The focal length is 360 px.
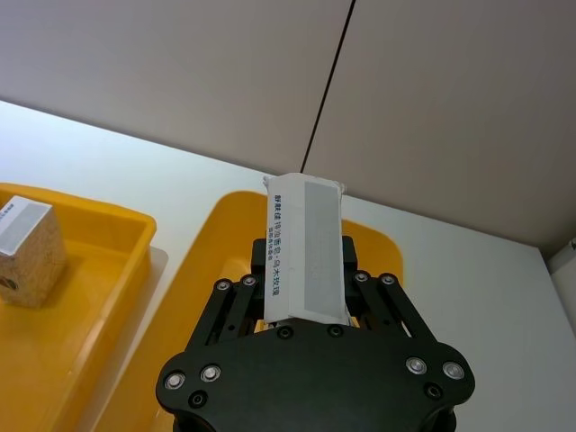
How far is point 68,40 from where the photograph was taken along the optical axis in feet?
1.527

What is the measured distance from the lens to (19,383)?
0.314 m

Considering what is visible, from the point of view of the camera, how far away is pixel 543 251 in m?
0.589

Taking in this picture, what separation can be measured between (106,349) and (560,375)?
0.546 m

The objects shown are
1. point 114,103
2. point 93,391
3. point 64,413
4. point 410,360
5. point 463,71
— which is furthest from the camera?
point 114,103

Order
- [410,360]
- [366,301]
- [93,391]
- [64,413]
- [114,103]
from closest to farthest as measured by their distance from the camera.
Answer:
1. [410,360]
2. [366,301]
3. [64,413]
4. [93,391]
5. [114,103]

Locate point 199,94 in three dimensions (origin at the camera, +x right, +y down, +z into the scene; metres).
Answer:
(-0.126, -0.168, 0.494)

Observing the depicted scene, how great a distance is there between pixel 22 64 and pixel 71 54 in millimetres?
87

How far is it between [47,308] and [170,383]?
336 millimetres

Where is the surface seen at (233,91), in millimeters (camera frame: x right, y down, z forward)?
(-76, -168, 481)

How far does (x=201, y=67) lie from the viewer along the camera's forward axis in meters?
0.465

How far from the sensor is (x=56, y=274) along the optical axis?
1.230 feet

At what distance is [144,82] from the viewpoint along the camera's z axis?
1.622ft

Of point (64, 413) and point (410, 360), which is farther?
point (64, 413)

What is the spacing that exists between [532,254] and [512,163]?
226mm

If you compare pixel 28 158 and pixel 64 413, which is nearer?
pixel 64 413

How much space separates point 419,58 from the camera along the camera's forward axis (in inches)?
15.72

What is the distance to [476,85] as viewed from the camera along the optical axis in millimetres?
402

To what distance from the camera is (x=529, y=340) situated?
484 millimetres

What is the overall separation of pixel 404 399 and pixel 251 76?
438mm

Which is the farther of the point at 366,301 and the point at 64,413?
the point at 64,413

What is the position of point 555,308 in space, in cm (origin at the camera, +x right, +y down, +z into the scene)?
(40.2, 14.1, 52.9)

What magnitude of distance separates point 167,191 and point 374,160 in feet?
0.991
